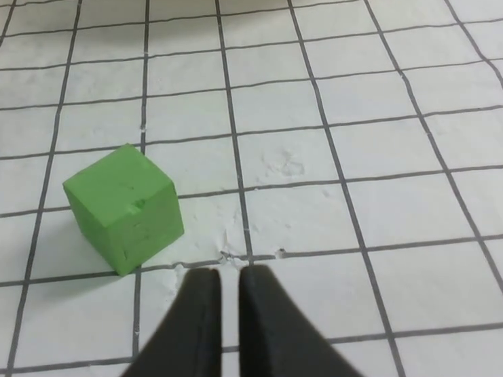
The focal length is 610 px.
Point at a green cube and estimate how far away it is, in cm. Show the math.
Position in the image: (121, 192)
Endpoints: (96, 162), (158, 252)
Apparent size = sqrt((158 - 96)^2 + (252 - 162)^2) = 109 px
True size ≈ 4.8 cm
Depth = focal length * true size / apparent size = 610 * 4.8 / 109 = 26.9 cm
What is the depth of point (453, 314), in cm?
23.8
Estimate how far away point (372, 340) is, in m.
0.233
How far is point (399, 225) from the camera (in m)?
0.272
